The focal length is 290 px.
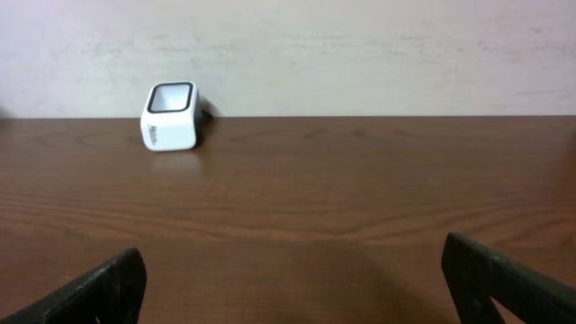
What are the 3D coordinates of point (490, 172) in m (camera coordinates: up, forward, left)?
(-0.017, 0.422, -0.298)

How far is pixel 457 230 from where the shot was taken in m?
0.325

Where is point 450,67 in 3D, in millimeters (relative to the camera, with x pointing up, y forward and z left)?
(170, 527, -300)

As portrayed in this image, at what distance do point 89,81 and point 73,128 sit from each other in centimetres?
10.2

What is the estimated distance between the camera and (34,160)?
0.485 metres

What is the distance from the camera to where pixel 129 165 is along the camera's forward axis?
0.463 m

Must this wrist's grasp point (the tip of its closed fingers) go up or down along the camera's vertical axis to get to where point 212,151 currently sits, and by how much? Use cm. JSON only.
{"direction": "up", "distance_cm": 5.0}

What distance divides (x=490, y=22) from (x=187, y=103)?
52.8 centimetres

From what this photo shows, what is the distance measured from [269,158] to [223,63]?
22.1 centimetres

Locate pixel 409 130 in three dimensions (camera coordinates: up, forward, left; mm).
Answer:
(58, 546, -232)

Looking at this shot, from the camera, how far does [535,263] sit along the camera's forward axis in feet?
0.936

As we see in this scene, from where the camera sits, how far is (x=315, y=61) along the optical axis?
0.540 meters

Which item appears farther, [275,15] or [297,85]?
[297,85]

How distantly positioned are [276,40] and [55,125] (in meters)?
0.499

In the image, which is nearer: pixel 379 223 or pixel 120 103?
pixel 379 223

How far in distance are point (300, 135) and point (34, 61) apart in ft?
1.824

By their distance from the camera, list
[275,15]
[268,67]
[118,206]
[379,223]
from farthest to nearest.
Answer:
[268,67]
[275,15]
[118,206]
[379,223]

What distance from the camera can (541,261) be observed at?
0.942 ft

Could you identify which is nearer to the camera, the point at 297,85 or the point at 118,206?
the point at 118,206

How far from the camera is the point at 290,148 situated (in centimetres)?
49.9

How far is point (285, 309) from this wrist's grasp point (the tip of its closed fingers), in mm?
183

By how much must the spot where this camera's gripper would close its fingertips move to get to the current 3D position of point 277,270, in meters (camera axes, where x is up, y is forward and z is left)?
(-0.073, 0.191, 0.007)

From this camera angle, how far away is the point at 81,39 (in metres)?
0.551

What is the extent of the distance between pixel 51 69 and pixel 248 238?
1.894ft

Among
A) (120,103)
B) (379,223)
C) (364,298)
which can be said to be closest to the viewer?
(364,298)

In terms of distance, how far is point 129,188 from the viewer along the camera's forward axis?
0.410 meters

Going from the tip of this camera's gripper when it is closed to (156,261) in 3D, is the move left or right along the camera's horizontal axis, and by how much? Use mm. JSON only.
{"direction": "left", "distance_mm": 133}
